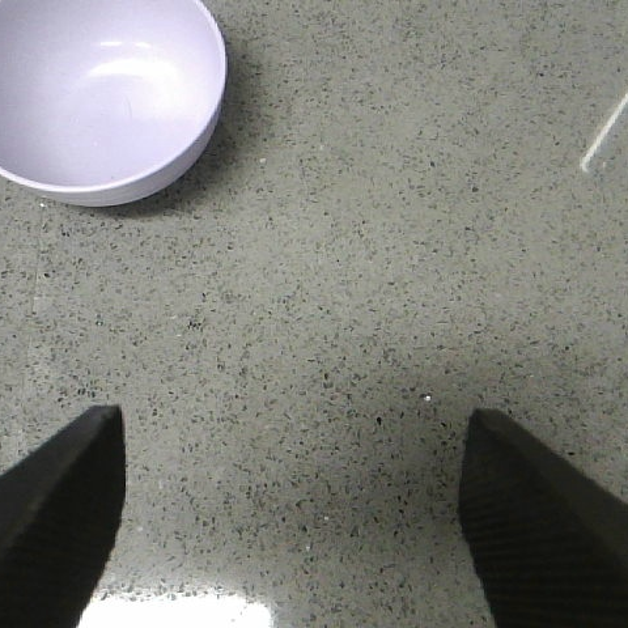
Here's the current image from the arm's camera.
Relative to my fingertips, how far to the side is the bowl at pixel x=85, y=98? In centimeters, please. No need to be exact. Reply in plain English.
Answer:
The sideways correction needed to align the end effector with the bowl at pixel x=85, y=98 is 12 centimeters left.
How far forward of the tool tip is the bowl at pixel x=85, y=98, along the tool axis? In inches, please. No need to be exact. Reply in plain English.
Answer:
Looking down the gripper's axis, the fingertips are behind the bowl at pixel x=85, y=98 by 11 inches.
